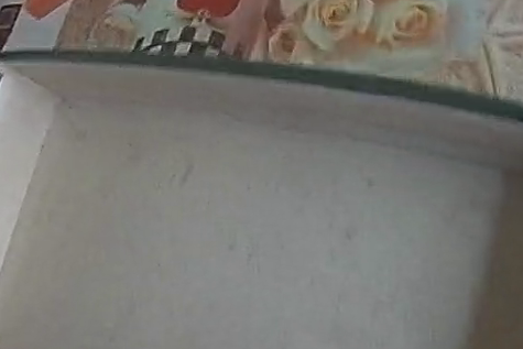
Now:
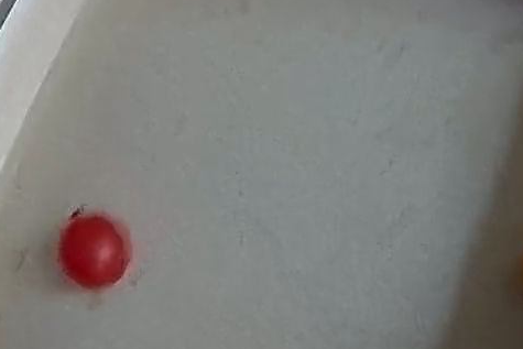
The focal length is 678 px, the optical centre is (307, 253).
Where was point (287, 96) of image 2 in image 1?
[237, 288]
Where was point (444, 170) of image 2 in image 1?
out of view
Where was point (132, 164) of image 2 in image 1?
out of view
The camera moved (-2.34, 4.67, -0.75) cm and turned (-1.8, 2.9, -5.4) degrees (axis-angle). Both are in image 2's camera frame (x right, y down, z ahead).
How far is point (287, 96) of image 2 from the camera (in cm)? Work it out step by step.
Same point in image 1: (237, 288)
Lens distortion: small
Without the rotation = (237, 288) rotated by (1.8, -2.9, 5.4) degrees = (200, 258)
Disparity in y = 258 - 96 = 162 px
Pixels from centre = 258 - 253 = 5 px
Depth = (focal length * move down - pixels from centre * move ahead) / disparity = (678 * 4.67 - 5 * (-0.75)) / 162 = (3166.26 - (-3.75)) / 162 = 3170.01 / 162 = 19.6 cm
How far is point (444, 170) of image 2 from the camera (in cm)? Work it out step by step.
Same point in image 1: out of view, so can't triangulate
Depth by eye ~ 17.1 cm
